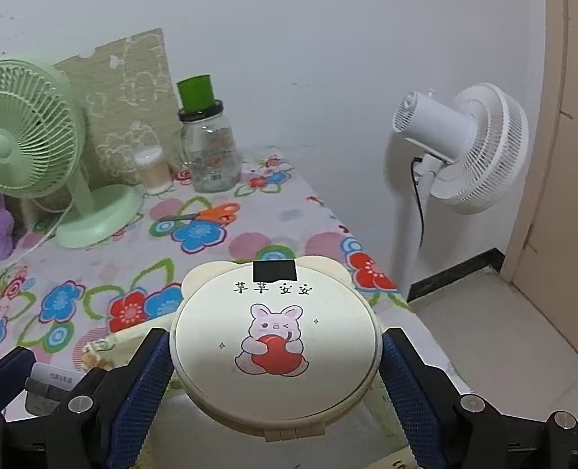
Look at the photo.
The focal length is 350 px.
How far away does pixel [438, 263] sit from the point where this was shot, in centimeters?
It's roughly 116.9 centimeters from the lens.
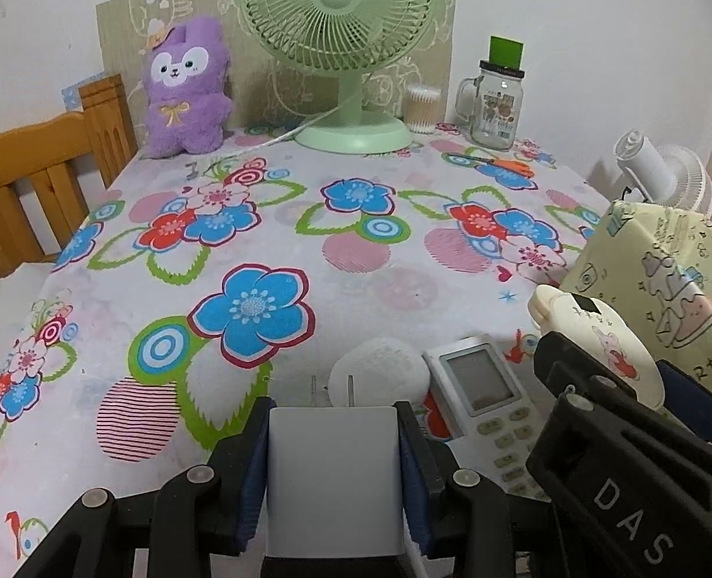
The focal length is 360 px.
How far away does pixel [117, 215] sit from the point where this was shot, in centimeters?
It's roughly 32.7 centimeters from the lens.
